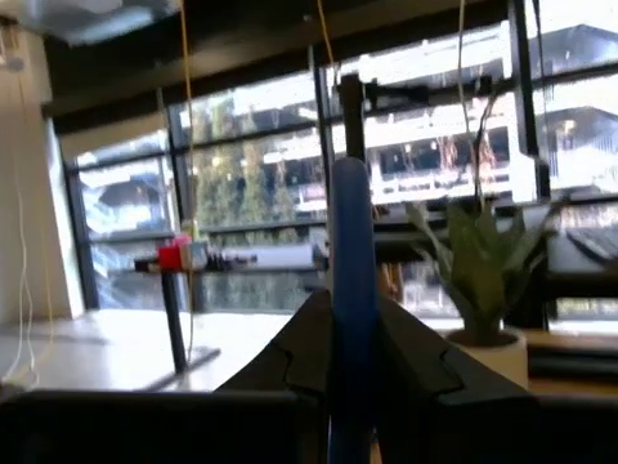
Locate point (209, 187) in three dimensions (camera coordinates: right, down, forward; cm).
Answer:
(-88.2, -39.0, 368.1)

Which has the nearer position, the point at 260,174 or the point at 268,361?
the point at 268,361

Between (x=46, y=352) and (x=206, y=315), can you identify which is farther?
(x=206, y=315)

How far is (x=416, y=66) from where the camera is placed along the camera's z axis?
3.010 metres

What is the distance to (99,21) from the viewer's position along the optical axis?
3340 mm

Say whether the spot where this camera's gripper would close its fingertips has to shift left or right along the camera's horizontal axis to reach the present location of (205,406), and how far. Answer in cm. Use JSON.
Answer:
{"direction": "left", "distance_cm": 1.9}

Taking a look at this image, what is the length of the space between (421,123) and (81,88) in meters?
3.156

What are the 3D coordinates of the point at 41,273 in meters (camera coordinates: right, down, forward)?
(-2.615, 0.411, 4.039)

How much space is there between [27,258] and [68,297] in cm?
54.6

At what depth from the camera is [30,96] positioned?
393.5 centimetres

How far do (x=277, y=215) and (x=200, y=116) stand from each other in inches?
44.26

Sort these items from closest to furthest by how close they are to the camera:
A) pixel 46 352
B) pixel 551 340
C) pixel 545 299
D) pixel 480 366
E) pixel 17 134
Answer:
pixel 480 366
pixel 551 340
pixel 545 299
pixel 46 352
pixel 17 134

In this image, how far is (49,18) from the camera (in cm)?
323.0

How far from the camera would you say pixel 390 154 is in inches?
124.34

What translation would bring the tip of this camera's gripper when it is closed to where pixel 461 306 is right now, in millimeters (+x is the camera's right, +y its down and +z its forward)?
(161, 63, 358)

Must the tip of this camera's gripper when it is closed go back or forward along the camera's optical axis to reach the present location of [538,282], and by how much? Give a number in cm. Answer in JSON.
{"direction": "forward", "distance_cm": 66.1}

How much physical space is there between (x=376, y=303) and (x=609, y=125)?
3343 mm

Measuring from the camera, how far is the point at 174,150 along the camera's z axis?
3770mm

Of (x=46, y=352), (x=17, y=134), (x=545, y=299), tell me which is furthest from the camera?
(x=17, y=134)

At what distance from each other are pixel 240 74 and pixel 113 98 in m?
1.267

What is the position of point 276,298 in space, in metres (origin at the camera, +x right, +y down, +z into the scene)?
(-0.281, 0.566, 3.550)

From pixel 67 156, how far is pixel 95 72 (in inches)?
37.25

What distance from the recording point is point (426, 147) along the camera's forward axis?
3054 millimetres

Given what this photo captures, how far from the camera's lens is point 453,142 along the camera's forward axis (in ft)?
9.769

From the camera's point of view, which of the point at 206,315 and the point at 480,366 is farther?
the point at 206,315

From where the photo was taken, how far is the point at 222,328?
3.542 m

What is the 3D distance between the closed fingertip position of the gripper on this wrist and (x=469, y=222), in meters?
0.362
